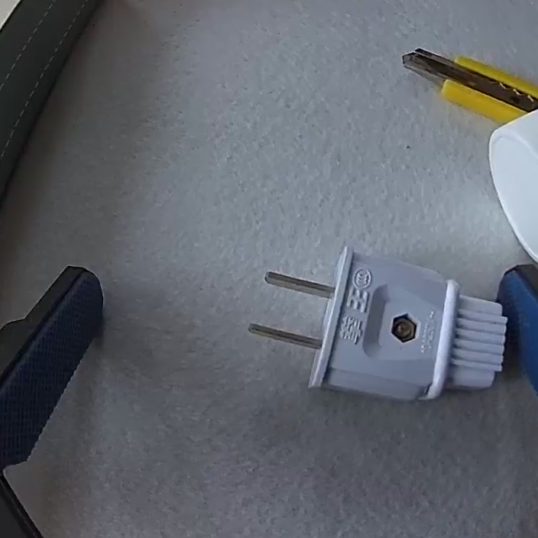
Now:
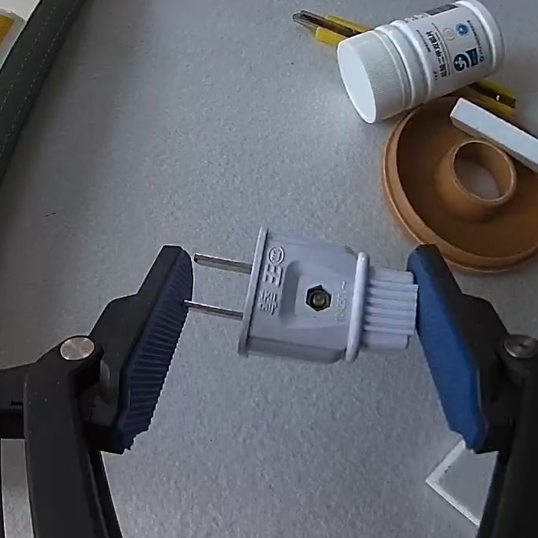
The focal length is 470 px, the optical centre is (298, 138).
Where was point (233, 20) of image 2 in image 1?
[305, 66]
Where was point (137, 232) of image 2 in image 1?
[150, 466]
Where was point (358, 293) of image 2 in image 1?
moved
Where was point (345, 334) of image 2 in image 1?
moved
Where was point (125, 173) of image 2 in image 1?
[128, 362]
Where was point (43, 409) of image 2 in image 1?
on the gripper
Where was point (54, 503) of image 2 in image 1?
on the gripper
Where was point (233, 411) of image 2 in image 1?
out of view
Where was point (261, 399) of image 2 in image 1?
out of view
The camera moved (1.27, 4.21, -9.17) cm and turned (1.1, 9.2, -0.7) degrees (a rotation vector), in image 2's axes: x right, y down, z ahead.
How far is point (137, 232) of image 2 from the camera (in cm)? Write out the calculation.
Match in image 1: (150, 466)
Lens distortion: too large to triangulate
Estimated depth: about 17.0 cm
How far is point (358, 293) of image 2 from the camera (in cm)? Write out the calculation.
Match in image 1: it moved, so can't triangulate
Estimated depth: about 10.3 cm
